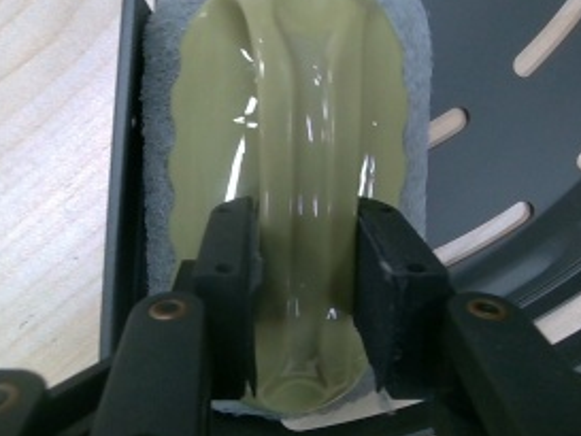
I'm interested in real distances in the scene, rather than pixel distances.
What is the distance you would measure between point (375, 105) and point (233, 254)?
0.151 feet

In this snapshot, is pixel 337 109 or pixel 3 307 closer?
pixel 337 109

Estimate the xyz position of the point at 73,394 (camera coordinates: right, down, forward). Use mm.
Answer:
(-31, 25, 65)

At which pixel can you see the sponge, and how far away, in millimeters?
[286, 132], 89 millimeters

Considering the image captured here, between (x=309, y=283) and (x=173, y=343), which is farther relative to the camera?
(x=309, y=283)

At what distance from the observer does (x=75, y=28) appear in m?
0.14

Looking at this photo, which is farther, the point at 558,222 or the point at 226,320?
the point at 558,222

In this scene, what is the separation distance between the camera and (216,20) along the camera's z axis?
91mm

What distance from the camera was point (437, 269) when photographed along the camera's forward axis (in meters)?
0.08

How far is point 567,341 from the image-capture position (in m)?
0.15

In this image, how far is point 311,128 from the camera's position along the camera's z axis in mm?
90

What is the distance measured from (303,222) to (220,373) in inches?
1.27

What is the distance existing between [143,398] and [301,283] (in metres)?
0.04

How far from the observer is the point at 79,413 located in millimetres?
65

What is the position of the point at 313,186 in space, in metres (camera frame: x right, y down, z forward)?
(0.004, -0.006, 0.091)

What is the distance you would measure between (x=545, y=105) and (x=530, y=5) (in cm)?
3.3

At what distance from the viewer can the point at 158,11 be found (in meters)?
0.10

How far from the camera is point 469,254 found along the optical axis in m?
0.17
